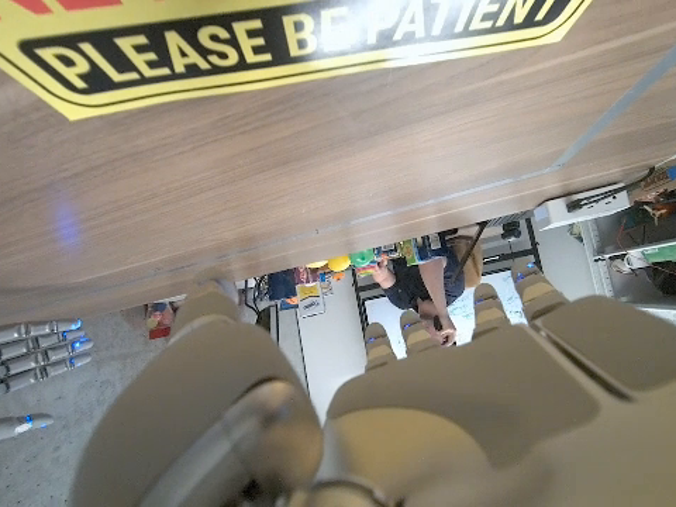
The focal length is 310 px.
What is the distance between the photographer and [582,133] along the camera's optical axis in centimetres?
29.9

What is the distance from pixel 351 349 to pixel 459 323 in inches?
34.37

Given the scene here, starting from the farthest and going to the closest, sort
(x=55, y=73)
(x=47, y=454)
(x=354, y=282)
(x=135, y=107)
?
1. (x=354, y=282)
2. (x=47, y=454)
3. (x=135, y=107)
4. (x=55, y=73)

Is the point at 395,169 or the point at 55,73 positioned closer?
the point at 55,73

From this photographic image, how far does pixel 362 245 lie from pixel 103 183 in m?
0.48

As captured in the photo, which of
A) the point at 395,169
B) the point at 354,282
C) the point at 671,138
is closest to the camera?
the point at 395,169

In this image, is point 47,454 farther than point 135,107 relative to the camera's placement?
Yes

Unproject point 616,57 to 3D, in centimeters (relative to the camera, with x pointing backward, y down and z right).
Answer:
(-19.5, -11.8, 18.2)

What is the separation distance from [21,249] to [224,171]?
0.810ft

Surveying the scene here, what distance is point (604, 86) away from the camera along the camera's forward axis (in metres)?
0.23

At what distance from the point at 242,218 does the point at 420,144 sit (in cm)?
21.3

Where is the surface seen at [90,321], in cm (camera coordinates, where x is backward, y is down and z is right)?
(-109.7, 21.1, -81.0)

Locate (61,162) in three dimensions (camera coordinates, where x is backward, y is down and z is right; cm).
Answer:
(-21.1, -5.1, -17.0)

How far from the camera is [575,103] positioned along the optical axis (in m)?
0.24

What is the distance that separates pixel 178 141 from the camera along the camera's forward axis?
20.8cm

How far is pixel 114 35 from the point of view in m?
0.14

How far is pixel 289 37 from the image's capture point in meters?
0.15

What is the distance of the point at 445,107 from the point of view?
0.718 feet

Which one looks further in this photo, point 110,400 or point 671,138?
point 110,400

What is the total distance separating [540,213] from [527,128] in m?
0.42

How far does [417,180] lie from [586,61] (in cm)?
17.3

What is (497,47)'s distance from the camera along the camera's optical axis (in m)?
0.17

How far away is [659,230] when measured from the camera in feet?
4.93
